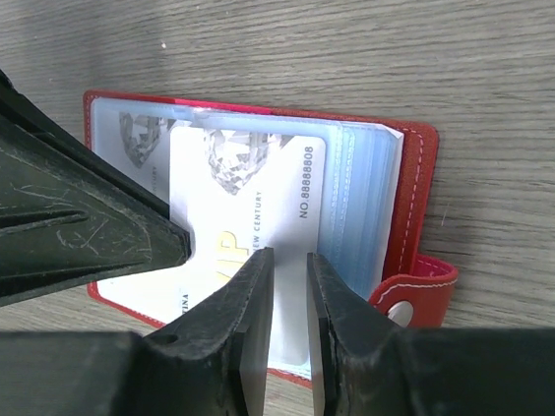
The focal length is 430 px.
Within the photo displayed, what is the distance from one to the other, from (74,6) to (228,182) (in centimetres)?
12.6

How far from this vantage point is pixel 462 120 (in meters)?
0.128

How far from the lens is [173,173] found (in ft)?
0.544

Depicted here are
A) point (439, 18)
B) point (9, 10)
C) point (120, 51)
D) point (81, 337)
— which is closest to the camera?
point (81, 337)

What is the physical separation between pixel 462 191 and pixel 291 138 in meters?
0.058

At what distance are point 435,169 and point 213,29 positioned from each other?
10.1 cm

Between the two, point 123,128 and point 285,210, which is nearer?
point 285,210

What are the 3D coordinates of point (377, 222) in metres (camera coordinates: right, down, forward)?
(0.032, 0.005, 0.135)

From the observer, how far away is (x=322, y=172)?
141 mm

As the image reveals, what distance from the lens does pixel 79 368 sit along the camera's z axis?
33 millimetres

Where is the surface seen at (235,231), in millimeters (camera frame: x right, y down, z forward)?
(-15, 9, 159)

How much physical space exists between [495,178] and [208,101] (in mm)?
110

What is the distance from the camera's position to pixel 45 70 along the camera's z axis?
0.724 ft

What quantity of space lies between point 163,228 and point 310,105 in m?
0.067

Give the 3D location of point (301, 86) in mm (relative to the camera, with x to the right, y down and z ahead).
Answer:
(9, -44, 152)

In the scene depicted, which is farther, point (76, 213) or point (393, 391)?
point (76, 213)

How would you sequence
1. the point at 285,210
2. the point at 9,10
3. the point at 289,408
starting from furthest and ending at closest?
the point at 9,10 > the point at 289,408 > the point at 285,210

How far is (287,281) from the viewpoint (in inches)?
6.05

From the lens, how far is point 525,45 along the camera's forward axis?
11.7 cm

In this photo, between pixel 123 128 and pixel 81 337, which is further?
pixel 123 128

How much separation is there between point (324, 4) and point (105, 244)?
110 mm

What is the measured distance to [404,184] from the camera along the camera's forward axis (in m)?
0.133

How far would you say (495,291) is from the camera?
0.129 m
